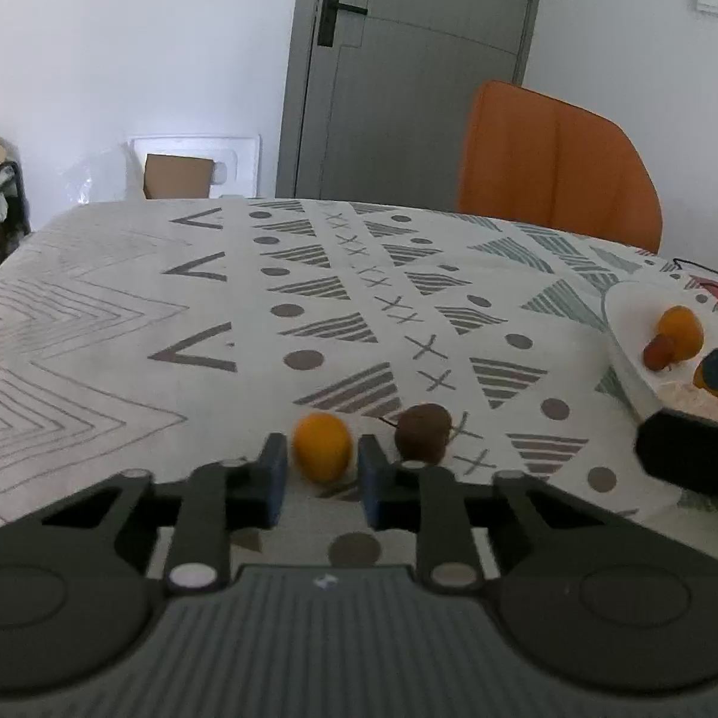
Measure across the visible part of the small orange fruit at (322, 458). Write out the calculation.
Actual span: about 2.8 cm
Edges: (322, 412), (322, 487)
Apparent span = 487 - 412 = 75 px
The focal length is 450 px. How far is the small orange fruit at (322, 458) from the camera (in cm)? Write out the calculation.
Distance from the camera = focal length * actual span / apparent span = 450 * 2.8 / 75 = 16.8 cm
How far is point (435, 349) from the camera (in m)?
0.230
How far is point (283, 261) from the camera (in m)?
0.298
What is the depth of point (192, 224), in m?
0.335
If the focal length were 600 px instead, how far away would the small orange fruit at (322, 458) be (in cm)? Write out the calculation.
Distance from the camera = focal length * actual span / apparent span = 600 * 2.8 / 75 = 22.4 cm
